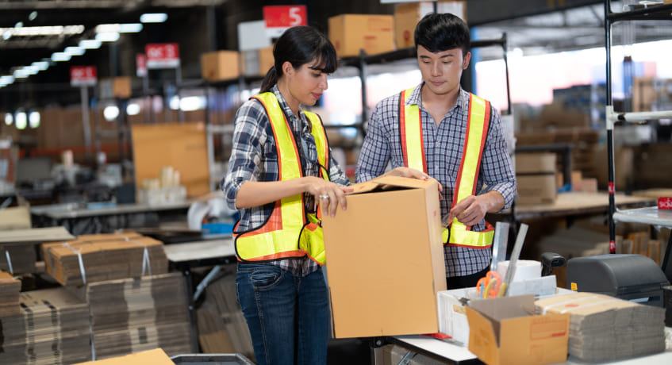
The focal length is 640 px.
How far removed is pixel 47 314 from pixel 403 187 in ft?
8.19

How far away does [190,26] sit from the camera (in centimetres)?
1881

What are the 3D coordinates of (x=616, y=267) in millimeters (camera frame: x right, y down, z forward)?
(908, 274, 2066)

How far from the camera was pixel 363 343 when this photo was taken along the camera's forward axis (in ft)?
10.1

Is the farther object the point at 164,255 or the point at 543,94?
the point at 543,94

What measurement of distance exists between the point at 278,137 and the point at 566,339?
3.41 feet

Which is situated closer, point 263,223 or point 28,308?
point 263,223

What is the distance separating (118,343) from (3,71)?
25254mm

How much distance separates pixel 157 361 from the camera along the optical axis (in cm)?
173

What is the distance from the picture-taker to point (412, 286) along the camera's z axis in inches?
70.2

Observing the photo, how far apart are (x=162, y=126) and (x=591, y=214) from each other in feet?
14.7

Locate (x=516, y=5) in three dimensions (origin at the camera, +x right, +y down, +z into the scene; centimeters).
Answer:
(296, -291, 1045)

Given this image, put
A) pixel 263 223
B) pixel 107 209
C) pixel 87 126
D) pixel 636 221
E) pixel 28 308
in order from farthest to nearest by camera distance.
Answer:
pixel 87 126, pixel 107 209, pixel 28 308, pixel 636 221, pixel 263 223

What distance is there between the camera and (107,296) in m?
3.67

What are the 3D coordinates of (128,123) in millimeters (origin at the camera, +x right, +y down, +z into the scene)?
(-6155, -1750, 18875)

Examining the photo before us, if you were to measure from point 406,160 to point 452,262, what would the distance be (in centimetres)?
38

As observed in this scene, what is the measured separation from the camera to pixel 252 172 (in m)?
1.97

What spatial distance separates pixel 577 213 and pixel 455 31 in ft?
13.8

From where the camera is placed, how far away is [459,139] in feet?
7.34

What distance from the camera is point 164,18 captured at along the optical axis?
18.5 metres

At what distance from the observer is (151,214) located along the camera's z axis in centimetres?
801

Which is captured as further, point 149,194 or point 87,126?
point 87,126

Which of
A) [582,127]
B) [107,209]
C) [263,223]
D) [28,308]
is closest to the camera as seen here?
[263,223]
